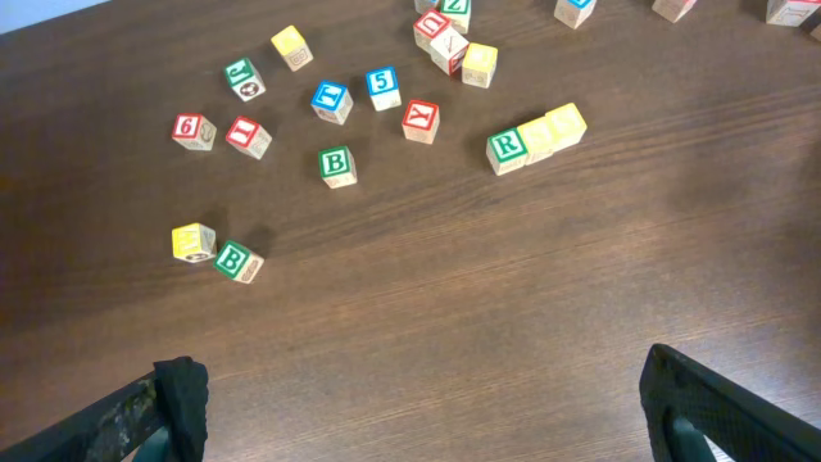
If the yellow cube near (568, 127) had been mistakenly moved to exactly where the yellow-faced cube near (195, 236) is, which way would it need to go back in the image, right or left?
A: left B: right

B

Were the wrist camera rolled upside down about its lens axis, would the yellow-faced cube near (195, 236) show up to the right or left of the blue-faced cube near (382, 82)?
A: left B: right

B

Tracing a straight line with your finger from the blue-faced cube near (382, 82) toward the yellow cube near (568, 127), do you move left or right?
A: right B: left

A

